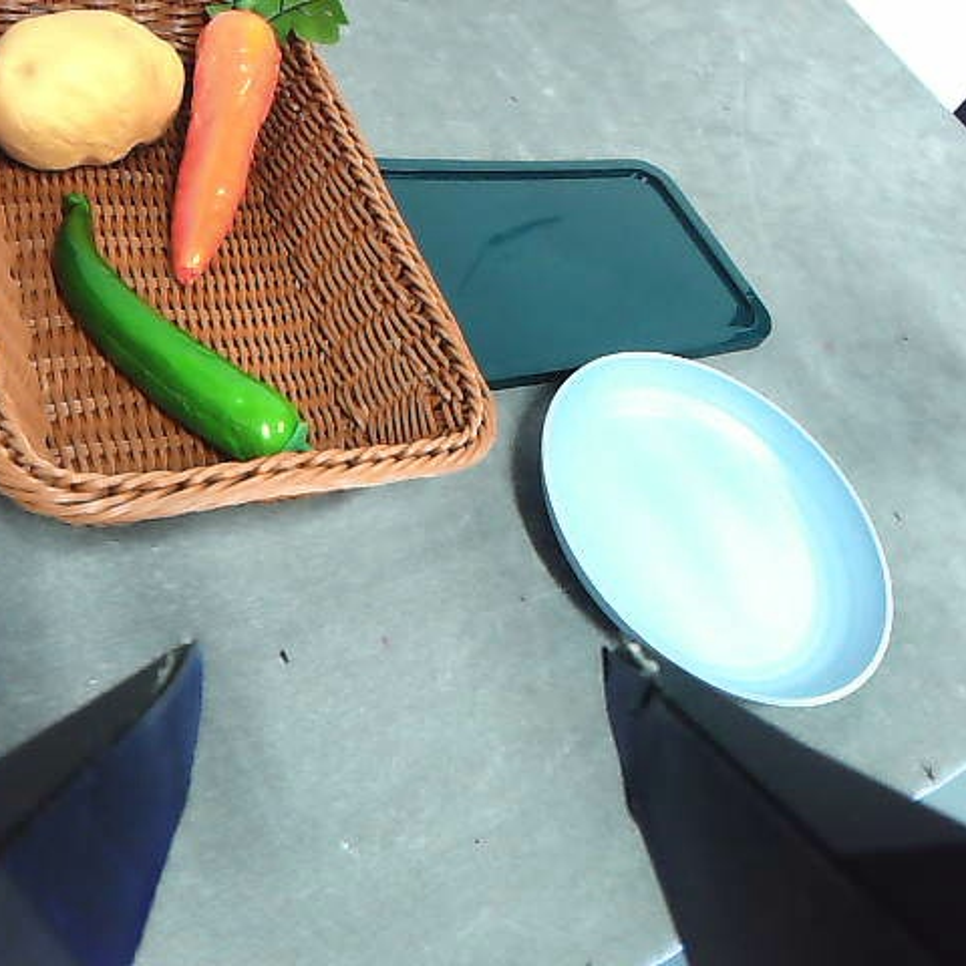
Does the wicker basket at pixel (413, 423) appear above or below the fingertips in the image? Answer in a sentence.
The wicker basket at pixel (413, 423) appears above the fingertips in the image.
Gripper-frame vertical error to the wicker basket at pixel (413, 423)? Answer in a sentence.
Go 4cm down.
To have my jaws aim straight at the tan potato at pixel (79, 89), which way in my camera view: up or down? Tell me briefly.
Direction: up.
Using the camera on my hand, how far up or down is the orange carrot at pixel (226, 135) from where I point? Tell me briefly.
7cm up.
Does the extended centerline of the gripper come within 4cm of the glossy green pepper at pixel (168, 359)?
nope
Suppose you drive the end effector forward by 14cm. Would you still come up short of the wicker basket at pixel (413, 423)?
yep
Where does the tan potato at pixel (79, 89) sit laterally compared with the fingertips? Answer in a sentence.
I'd say 14cm to the left.
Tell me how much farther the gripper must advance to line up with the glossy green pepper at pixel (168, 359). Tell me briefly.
23cm in the pointing direction.
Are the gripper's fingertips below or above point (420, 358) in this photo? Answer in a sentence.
In the photo, the gripper's fingertips are below point (420, 358).
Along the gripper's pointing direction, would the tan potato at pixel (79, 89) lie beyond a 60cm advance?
nope
